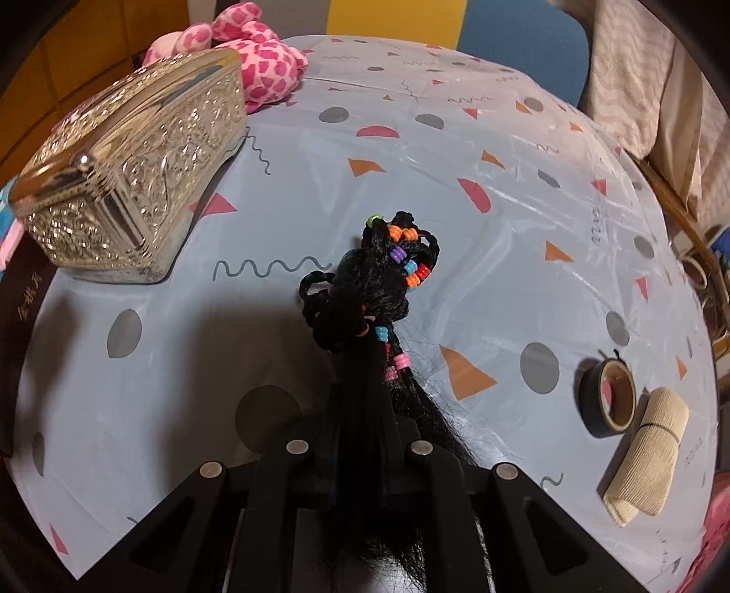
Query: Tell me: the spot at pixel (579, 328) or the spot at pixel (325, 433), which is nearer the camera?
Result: the spot at pixel (325, 433)
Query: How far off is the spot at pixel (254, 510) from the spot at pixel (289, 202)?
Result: approx. 17.3 centimeters
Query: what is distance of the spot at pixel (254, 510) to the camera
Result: approx. 5.1 centimeters
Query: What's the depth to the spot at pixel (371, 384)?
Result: approx. 9.6 centimeters
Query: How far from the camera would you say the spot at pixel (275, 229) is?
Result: approx. 16.1 centimeters
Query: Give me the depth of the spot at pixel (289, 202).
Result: approx. 17.2 centimeters
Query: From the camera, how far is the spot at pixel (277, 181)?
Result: approx. 18.1 centimeters
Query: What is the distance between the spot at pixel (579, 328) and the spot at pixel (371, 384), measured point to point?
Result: approx. 15.6 centimeters
